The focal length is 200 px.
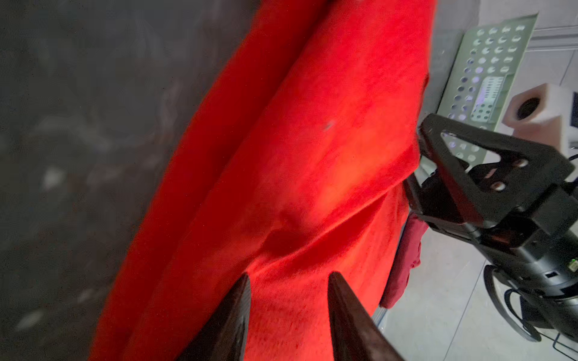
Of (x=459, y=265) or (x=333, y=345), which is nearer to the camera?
(x=333, y=345)

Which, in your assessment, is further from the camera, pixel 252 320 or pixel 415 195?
pixel 415 195

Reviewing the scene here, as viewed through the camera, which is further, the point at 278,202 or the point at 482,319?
the point at 482,319

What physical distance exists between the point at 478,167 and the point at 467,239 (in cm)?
5.8

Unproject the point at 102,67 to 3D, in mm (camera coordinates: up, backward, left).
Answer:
(22, -46, 43)

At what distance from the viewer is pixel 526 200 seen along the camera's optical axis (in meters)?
0.129

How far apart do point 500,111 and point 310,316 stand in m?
0.397

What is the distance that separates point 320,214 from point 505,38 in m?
0.435

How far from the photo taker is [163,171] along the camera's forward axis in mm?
62

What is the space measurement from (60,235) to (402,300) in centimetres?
86.6

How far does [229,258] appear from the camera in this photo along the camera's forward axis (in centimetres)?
7.7

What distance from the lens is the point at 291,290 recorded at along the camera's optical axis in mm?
114

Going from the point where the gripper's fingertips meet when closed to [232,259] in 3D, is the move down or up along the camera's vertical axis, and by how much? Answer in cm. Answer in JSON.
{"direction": "up", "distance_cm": 1.9}

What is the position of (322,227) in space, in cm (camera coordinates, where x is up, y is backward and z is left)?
(-2.9, -11.5, -1.9)

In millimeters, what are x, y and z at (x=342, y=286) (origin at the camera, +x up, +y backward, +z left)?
(-44, -84, -22)

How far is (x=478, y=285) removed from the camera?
0.563m

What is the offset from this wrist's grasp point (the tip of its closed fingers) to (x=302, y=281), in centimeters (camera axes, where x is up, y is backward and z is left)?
(-0.9, -2.3, -0.8)

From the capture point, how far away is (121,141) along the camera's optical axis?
2.06 inches

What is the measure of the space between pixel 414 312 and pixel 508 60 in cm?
69.3

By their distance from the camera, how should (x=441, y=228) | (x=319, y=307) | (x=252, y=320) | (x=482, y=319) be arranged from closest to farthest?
(x=252, y=320)
(x=319, y=307)
(x=441, y=228)
(x=482, y=319)

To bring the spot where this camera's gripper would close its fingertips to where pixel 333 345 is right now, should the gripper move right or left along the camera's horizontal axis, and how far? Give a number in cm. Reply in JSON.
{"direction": "right", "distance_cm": 1.9}

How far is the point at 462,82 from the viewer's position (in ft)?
1.118

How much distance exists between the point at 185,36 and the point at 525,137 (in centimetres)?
25.4

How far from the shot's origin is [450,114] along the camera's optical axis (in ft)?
1.141

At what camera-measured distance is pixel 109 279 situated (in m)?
0.060

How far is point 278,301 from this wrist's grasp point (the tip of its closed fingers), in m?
0.024

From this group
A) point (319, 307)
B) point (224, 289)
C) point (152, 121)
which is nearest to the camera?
point (152, 121)
